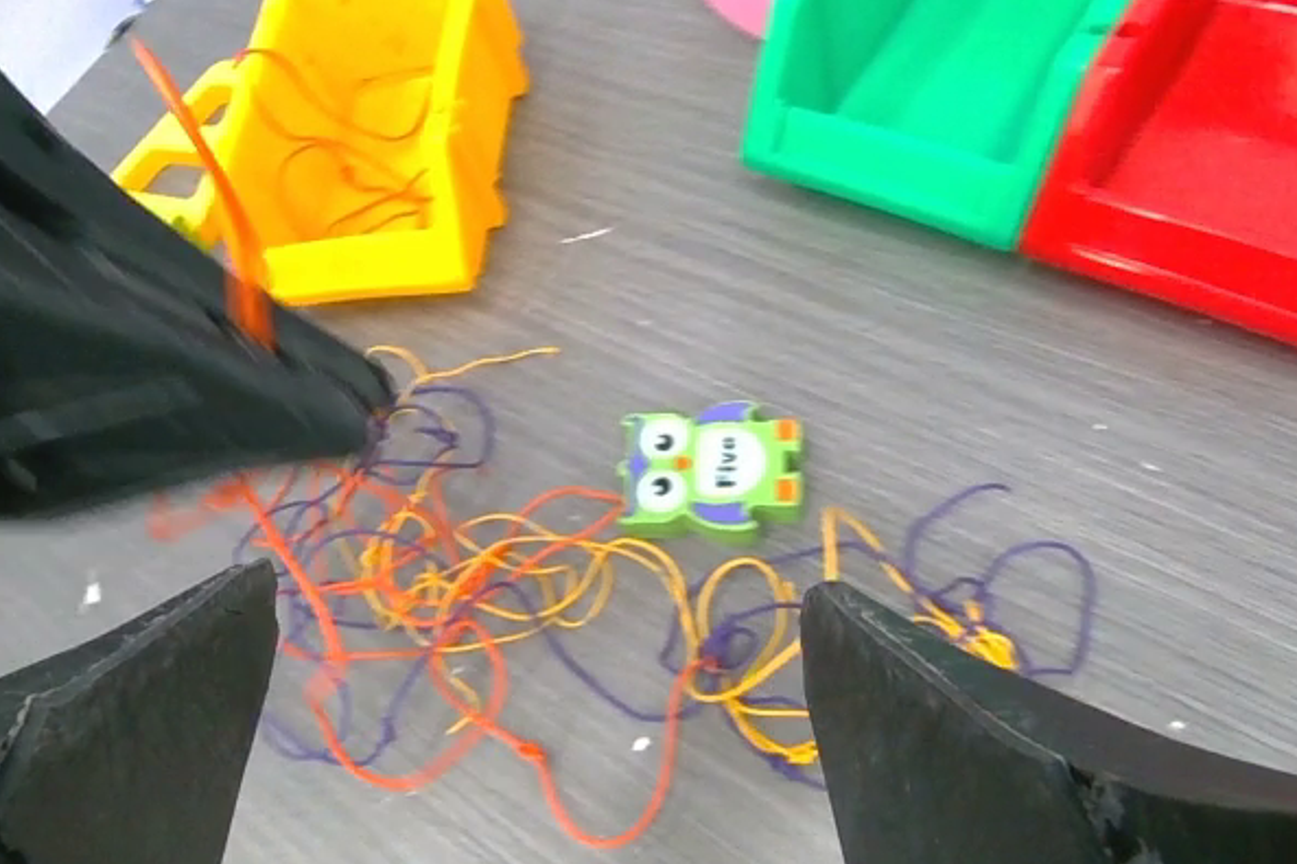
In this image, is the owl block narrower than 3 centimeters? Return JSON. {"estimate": false}
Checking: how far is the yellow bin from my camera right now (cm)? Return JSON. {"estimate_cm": 53.7}
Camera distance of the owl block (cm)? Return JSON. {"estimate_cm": 36.1}
